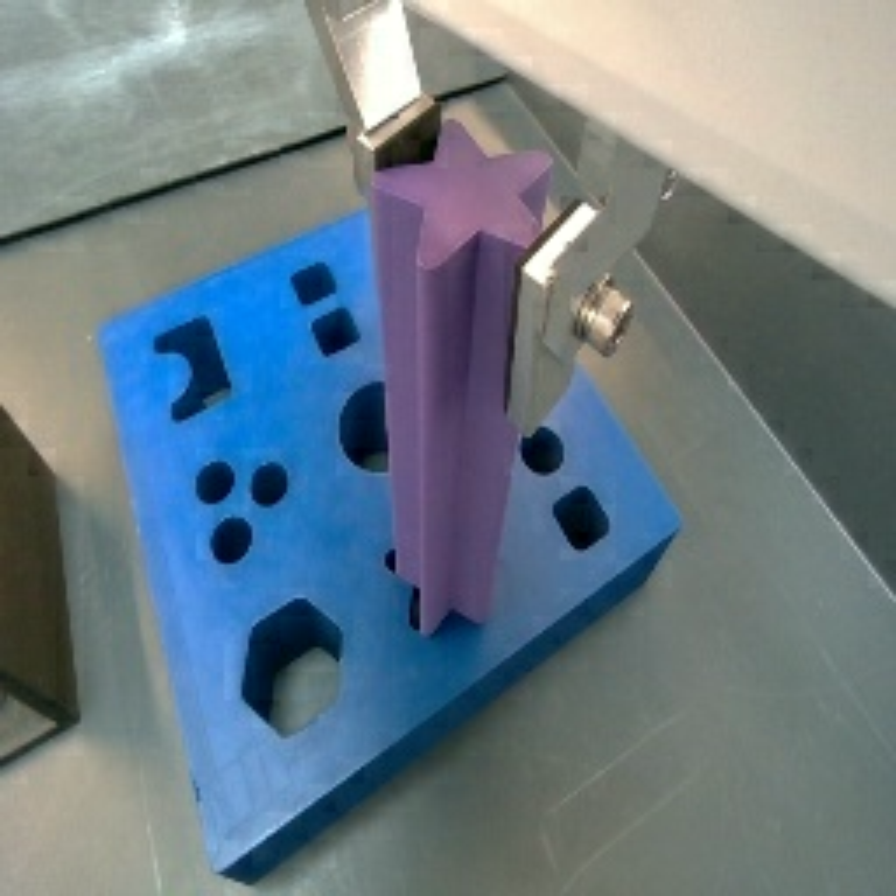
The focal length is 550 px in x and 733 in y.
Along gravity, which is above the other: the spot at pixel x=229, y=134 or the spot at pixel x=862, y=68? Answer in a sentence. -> Of the spot at pixel x=229, y=134 and the spot at pixel x=862, y=68, the spot at pixel x=862, y=68 is higher.
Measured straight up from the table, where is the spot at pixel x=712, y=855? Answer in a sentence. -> Relative to the table, the height of the spot at pixel x=712, y=855 is 0.0 inches.
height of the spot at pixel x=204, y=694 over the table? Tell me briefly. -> The spot at pixel x=204, y=694 is 2.0 inches above the table.
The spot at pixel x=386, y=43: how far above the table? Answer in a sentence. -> Measured up from the table, the spot at pixel x=386, y=43 is at 8.4 inches.
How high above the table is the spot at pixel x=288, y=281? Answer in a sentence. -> Measured up from the table, the spot at pixel x=288, y=281 is at 2.0 inches.
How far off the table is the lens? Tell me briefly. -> The lens's height over the table is 10.9 inches.
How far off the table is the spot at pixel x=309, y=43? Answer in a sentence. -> Relative to the table, the height of the spot at pixel x=309, y=43 is 1.8 inches.
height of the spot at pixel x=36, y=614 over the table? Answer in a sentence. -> Relative to the table, the height of the spot at pixel x=36, y=614 is 1.2 inches.
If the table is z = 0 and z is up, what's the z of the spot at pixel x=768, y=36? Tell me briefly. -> The spot at pixel x=768, y=36 is 9.7 inches above the table.
